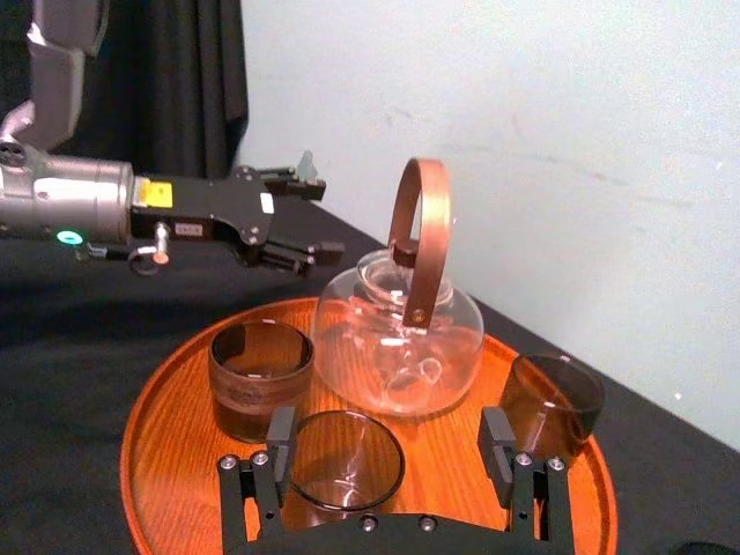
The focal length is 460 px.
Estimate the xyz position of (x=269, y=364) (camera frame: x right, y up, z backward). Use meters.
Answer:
(-0.080, -0.063, -0.357)

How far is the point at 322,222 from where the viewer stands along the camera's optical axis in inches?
29.21

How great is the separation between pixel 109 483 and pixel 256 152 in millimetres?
807

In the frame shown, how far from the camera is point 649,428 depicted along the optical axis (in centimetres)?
39.2

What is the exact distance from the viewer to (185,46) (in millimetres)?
889

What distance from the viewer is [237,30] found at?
0.895 metres

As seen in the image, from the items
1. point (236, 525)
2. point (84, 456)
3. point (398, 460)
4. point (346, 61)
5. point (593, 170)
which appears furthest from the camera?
point (346, 61)

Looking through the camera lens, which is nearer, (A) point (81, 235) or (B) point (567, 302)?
(A) point (81, 235)

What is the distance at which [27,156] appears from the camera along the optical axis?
0.281 m

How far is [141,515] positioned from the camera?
0.254m

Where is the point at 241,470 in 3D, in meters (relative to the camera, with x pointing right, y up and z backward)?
(-0.043, -0.061, -0.149)

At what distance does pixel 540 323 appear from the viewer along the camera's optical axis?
51.3 cm

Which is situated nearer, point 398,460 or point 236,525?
point 236,525

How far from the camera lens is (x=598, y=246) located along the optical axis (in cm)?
44.9

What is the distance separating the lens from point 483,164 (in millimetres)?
535

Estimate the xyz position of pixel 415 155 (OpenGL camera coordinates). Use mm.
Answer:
(59, 175, -616)

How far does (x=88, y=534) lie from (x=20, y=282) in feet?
1.073

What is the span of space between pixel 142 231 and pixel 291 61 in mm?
597

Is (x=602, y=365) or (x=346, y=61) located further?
(x=346, y=61)

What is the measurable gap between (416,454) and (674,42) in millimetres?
390

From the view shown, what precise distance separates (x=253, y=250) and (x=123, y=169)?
10.3cm

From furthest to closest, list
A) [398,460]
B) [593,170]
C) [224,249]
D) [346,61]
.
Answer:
[346,61] → [224,249] → [593,170] → [398,460]

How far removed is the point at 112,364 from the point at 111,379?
0.067 feet
